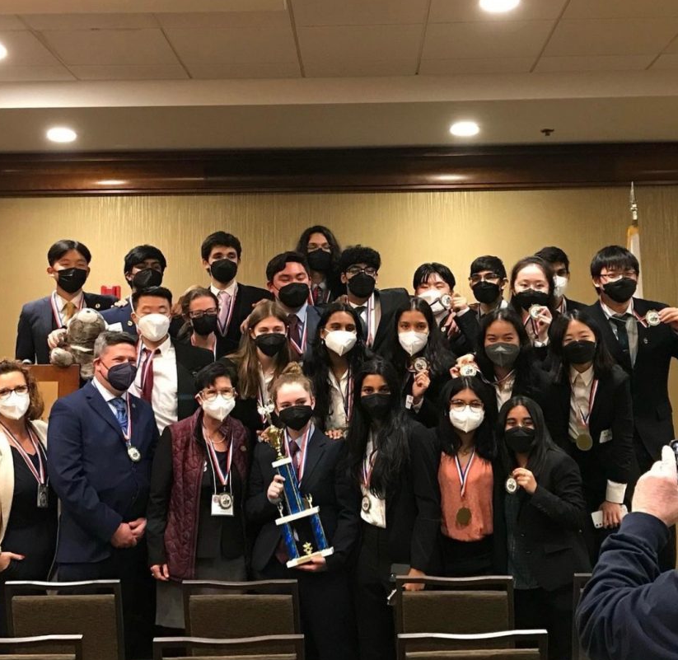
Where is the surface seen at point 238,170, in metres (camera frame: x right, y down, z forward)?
(-0.78, -1.23, 7.01)

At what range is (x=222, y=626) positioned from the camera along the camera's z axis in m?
3.22

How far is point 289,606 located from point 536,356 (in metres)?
1.80

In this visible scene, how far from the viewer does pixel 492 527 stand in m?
3.86

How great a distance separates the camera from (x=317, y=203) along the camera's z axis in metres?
7.07

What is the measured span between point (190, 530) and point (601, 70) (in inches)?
149

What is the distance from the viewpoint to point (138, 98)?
576cm

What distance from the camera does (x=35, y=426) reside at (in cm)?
420

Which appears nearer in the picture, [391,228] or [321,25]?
[321,25]

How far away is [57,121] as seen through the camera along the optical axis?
6101 millimetres

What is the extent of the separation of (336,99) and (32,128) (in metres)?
2.17

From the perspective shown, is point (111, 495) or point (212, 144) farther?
point (212, 144)

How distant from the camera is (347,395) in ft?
13.9

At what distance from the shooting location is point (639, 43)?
5.16 meters

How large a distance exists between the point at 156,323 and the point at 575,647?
92.3 inches

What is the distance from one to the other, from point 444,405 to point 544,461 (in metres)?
0.48

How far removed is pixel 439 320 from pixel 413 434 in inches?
37.4

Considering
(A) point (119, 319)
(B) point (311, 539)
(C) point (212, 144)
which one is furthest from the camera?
(C) point (212, 144)

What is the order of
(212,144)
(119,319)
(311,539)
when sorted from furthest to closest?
(212,144) → (119,319) → (311,539)

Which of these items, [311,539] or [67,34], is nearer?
[311,539]

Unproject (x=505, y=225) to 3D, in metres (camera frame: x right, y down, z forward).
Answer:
(1.29, -0.81, 7.07)

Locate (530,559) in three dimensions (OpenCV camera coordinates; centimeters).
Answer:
(79, 95, 377)

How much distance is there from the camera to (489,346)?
4126mm
